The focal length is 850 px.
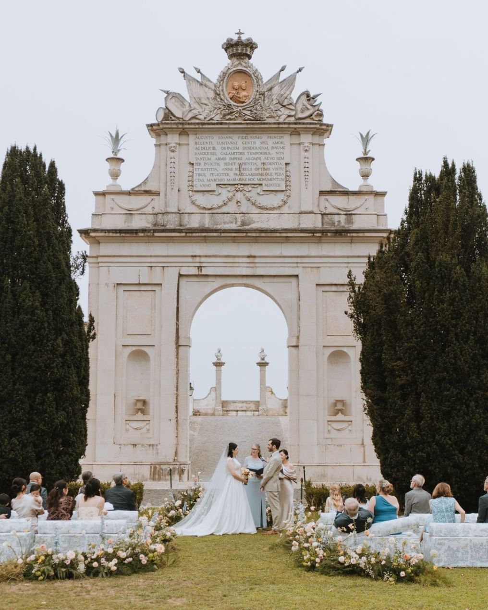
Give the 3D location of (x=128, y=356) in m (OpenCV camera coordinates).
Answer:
(-3.42, 1.54, 25.16)

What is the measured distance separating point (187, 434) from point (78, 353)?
685cm

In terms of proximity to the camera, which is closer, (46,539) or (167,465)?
(46,539)

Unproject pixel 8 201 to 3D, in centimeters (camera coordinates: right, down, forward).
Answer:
(-514, -225, 1848)

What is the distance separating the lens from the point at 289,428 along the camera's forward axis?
25016mm

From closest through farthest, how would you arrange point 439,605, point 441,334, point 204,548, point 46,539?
point 439,605
point 46,539
point 204,548
point 441,334

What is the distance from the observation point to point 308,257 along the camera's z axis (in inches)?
993

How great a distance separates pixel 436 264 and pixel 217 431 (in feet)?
57.2

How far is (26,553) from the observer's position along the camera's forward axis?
422 inches

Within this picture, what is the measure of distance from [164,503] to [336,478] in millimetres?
7349

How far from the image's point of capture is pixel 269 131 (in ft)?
84.6

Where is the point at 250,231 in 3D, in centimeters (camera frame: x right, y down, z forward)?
(20, -215, 2486)

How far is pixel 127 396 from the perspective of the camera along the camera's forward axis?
25.0 m

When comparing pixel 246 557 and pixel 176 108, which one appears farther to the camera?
pixel 176 108

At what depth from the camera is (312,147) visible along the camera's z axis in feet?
84.3

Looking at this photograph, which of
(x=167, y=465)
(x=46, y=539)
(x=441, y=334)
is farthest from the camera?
(x=167, y=465)

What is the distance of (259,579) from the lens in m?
10.7

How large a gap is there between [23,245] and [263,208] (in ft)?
29.9

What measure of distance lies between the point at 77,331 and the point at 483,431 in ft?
29.1

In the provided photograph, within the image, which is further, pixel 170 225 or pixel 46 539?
pixel 170 225

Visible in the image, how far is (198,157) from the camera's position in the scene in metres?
25.7

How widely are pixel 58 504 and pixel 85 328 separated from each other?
44.3ft

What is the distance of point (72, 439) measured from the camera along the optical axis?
714 inches
